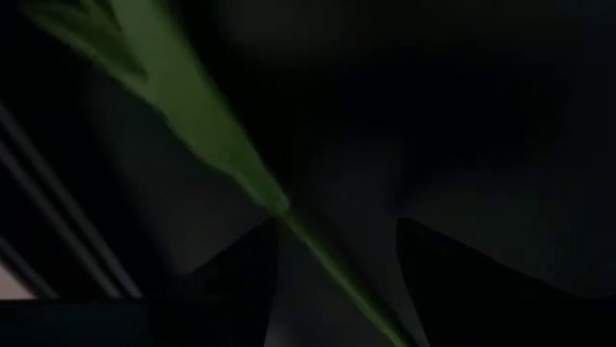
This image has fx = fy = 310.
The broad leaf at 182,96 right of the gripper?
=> no
